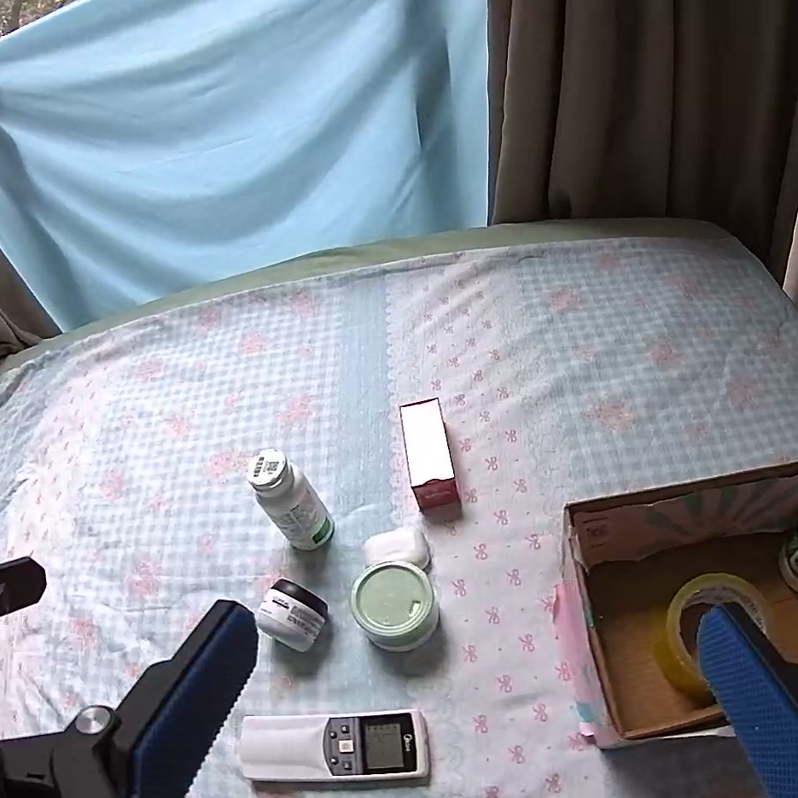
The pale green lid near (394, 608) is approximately 6.8 cm in width.
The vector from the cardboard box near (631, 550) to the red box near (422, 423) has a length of 24.0 cm.
